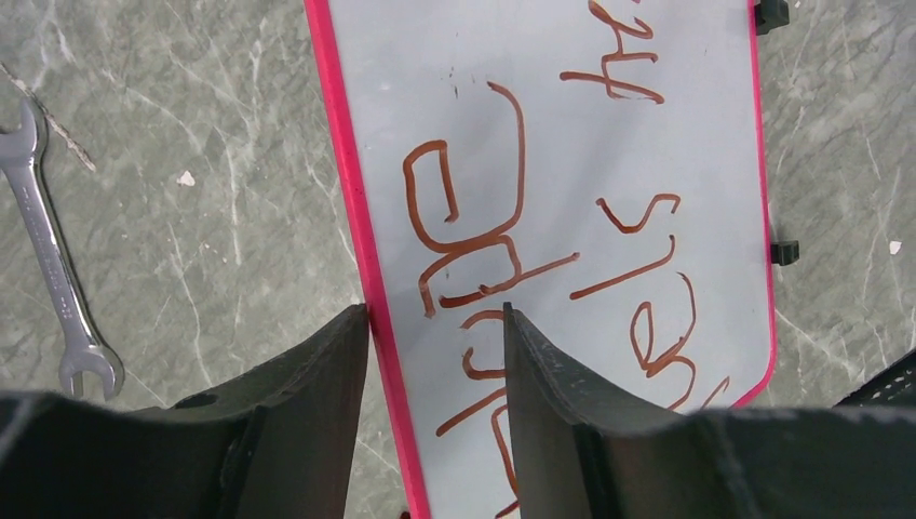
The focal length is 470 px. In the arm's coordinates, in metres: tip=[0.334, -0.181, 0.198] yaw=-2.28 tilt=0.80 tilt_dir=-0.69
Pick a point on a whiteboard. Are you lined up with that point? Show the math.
Whiteboard: pixel (548, 140)
Where the gripper would land if lowered straight down: (440, 306)
Error right in the picture ≈ 0.042 m
Error up in the picture ≈ 0.064 m
Picture right, in the arm's axes = (cos(yaw), sin(yaw)) = (cos(-2.28), sin(-2.28)) = (-0.651, -0.759)
Picture up, in the arm's axes = (-sin(yaw), cos(yaw)) = (0.759, -0.651)
Move = error right · picture right + error up · picture up = 0.042 · (-0.651, -0.759) + 0.064 · (0.759, -0.651) = (0.021, -0.074) m
Target = tip + move = (0.334, -0.181) + (0.021, -0.074) = (0.355, -0.255) m
Length of the move = √(0.021² + (-0.074)²) = 0.077 m
Lined up (within 0.02 m)? 0.077 ≥ 0.02, so no
